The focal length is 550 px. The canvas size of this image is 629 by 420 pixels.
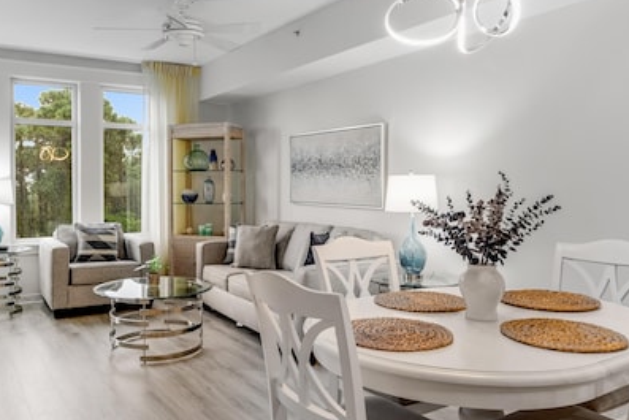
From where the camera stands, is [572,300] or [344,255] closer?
[572,300]

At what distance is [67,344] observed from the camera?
4.14 m

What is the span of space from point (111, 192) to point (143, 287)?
2316 millimetres

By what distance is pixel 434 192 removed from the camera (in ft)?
12.3

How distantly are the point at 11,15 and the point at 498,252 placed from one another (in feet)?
13.9

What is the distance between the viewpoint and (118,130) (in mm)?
6145

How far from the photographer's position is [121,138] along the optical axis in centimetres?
616

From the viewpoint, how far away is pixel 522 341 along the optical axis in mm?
1722

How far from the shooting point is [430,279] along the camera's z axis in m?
4.04

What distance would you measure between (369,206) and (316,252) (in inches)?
83.3

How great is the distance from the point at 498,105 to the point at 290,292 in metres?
2.58

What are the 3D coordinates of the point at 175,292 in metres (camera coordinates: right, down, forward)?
(-1.04, 0.61, 4.05)

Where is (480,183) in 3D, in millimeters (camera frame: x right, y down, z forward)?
(1082, -182, 3732)

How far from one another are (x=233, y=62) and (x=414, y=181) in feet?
9.06

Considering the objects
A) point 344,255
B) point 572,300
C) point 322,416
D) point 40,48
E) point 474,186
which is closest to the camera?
point 322,416

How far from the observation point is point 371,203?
182 inches

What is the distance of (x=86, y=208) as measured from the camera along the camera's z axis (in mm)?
5871

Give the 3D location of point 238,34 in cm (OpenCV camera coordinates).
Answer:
(-70, -162, 497)

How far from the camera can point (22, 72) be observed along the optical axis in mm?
5457

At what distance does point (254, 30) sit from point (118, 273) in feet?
8.66

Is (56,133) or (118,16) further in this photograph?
(56,133)

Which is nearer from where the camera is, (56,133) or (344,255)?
(344,255)

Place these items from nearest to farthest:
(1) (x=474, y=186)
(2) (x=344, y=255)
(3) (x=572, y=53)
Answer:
(2) (x=344, y=255) < (3) (x=572, y=53) < (1) (x=474, y=186)
